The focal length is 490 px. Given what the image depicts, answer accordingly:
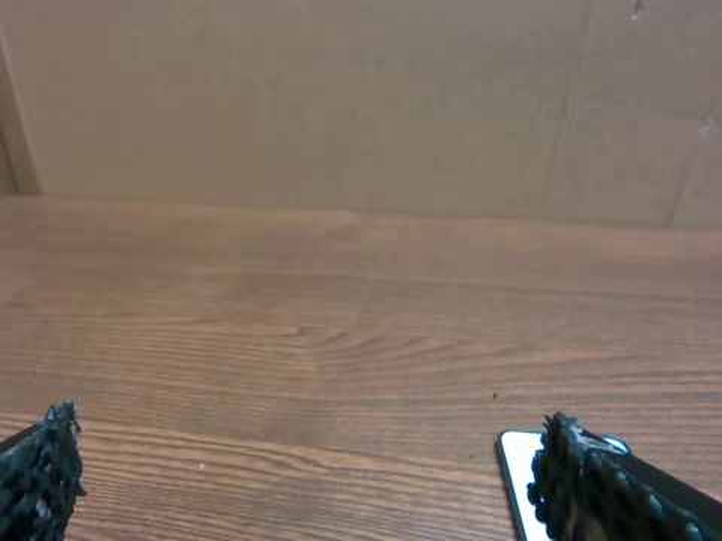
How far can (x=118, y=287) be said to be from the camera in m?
0.449

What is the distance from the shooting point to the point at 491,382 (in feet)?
1.181

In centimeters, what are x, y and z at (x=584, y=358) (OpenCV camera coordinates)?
(16.8, 6.7, 38.7)

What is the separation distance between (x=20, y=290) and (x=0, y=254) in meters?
0.098

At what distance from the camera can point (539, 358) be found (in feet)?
1.262

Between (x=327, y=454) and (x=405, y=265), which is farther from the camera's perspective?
(x=405, y=265)

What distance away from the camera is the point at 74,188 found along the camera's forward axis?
0.641m

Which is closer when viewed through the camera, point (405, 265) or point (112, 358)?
point (112, 358)

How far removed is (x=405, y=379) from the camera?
359mm

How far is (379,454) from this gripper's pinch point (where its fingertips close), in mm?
219

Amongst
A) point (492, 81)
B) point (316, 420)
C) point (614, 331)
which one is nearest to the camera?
point (316, 420)

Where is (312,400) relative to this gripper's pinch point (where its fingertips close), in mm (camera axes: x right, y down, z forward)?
(-24, 56, 241)

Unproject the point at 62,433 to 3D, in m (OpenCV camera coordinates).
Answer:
(-0.055, 0.030, 0.085)

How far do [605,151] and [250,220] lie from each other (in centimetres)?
41.7

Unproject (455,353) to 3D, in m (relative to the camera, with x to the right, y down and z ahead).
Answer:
(0.071, 0.064, 0.385)

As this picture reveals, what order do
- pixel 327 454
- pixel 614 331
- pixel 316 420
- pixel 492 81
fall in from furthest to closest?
pixel 492 81 → pixel 614 331 → pixel 316 420 → pixel 327 454

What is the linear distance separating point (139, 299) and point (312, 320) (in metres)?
0.164

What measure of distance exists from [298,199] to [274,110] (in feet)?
0.371

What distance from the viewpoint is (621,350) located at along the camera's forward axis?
15.68 inches

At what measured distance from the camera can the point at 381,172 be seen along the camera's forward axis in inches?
23.70

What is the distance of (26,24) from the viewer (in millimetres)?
542

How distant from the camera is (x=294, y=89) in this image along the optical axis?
562 millimetres

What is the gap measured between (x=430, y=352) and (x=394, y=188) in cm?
27.9

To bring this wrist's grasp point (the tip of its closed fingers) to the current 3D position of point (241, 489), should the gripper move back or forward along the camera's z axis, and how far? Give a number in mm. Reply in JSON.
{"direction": "forward", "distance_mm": 177}

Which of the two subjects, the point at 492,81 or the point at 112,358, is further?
the point at 492,81

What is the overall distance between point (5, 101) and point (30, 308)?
34.9 centimetres

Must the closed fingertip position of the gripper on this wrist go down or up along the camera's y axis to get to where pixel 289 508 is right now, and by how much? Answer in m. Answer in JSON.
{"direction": "down", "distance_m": 0.096}
